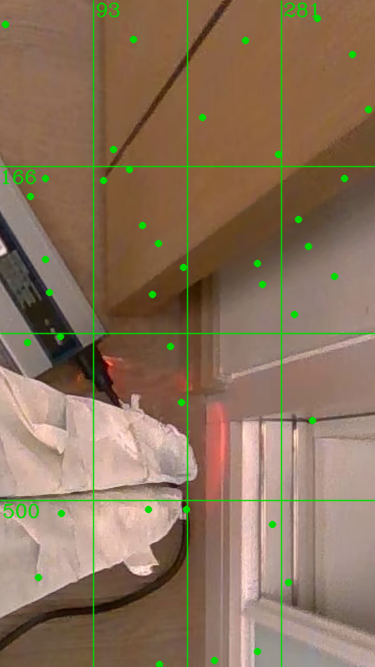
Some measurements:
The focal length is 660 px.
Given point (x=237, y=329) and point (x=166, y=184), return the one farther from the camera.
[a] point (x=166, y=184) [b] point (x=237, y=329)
[b]
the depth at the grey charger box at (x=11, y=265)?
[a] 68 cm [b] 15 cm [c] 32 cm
[a]
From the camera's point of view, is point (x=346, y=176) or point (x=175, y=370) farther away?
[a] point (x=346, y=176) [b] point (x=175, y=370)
[b]
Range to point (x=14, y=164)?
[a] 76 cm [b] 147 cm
[a]
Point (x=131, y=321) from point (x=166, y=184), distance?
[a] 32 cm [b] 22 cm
[b]
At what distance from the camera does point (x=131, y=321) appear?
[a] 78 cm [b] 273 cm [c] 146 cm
[a]
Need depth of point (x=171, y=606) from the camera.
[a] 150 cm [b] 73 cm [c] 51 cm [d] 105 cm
[b]
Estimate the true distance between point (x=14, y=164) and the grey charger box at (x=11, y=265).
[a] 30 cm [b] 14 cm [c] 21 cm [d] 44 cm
[b]
